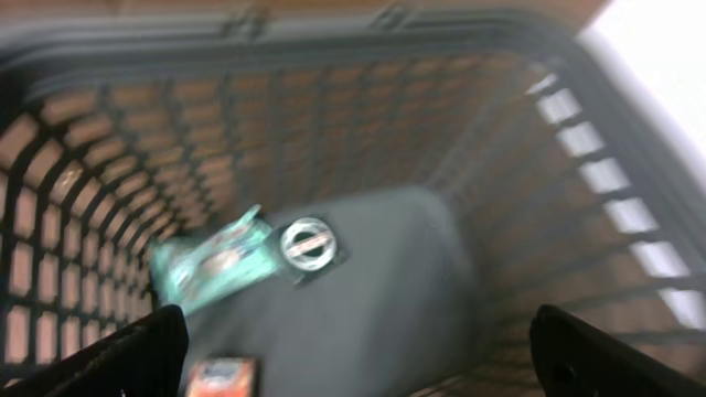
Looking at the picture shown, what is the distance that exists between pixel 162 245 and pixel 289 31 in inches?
9.57

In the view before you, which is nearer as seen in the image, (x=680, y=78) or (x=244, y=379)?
(x=244, y=379)

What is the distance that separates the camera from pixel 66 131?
23.4 centimetres

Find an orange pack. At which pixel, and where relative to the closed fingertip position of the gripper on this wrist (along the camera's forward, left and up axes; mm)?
(221, 374), offset (241, 126, -132)

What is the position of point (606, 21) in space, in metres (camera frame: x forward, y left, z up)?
(0.538, -0.381, 0.270)

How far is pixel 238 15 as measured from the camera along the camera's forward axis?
8.90 inches

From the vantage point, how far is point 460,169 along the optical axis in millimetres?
436

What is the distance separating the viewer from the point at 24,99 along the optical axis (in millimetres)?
205

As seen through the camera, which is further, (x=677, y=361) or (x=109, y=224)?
(x=109, y=224)

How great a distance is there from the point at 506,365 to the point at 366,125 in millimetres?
285

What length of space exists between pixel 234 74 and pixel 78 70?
9.0 centimetres

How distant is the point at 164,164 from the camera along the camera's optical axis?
0.302 metres

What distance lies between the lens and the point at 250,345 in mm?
362

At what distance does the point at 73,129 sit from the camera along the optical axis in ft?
0.779

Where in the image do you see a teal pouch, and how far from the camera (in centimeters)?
(212, 261), 35.6 centimeters

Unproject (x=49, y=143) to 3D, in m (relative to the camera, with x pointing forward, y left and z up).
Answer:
(0.227, 0.196, 0.036)

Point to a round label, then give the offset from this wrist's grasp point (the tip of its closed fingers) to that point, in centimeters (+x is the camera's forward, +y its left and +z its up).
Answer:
(307,243), offset (29.5, 5.1, -1.4)

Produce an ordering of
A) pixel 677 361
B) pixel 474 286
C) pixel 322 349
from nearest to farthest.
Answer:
pixel 677 361
pixel 322 349
pixel 474 286

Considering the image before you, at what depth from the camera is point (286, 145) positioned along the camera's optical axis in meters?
0.332

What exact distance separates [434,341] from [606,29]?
530mm
